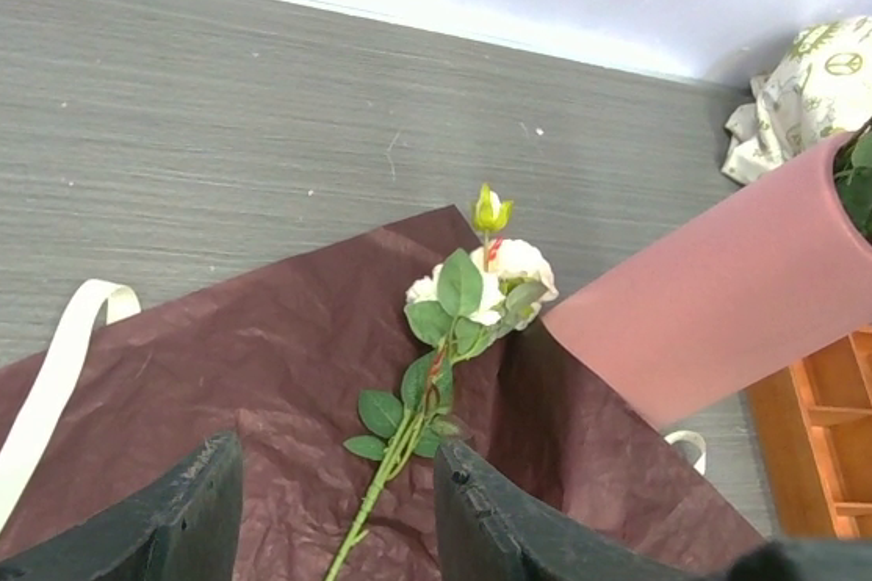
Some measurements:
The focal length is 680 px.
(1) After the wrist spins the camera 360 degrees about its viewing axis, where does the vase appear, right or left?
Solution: right
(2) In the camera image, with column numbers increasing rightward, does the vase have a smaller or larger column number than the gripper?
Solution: larger
